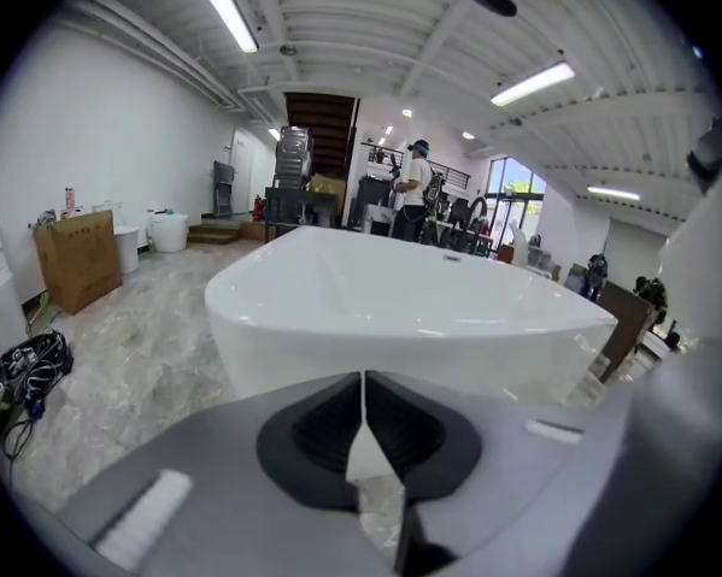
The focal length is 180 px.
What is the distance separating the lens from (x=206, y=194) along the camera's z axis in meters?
2.528

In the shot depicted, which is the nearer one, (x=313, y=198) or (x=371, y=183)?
(x=313, y=198)

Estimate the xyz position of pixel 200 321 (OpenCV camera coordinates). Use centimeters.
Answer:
(-91.0, 18.8, 82.4)

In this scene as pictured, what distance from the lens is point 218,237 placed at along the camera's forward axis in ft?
7.240

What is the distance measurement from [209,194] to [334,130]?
2761mm

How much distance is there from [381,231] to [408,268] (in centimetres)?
180.8

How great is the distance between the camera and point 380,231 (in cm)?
247.8

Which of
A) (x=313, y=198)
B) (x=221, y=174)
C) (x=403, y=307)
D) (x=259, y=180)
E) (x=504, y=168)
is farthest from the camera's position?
(x=504, y=168)

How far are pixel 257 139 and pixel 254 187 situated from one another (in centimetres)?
133.3

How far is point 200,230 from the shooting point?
228.5 cm

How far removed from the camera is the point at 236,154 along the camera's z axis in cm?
304.1

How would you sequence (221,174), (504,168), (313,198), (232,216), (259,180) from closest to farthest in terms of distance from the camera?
1. (313,198)
2. (221,174)
3. (232,216)
4. (259,180)
5. (504,168)

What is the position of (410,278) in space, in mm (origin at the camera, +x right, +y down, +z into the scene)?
(231, -45, 829)

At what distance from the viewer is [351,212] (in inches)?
120.25

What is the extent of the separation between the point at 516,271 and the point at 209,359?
1702mm

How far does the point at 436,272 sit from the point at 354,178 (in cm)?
294.9

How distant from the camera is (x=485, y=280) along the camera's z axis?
900 mm

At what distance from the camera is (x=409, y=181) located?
1.817 metres

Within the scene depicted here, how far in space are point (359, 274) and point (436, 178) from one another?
5.608ft

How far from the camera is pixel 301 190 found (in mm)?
2149

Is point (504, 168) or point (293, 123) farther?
point (504, 168)

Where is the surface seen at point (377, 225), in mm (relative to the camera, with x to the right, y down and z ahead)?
(236, -875, 2441)
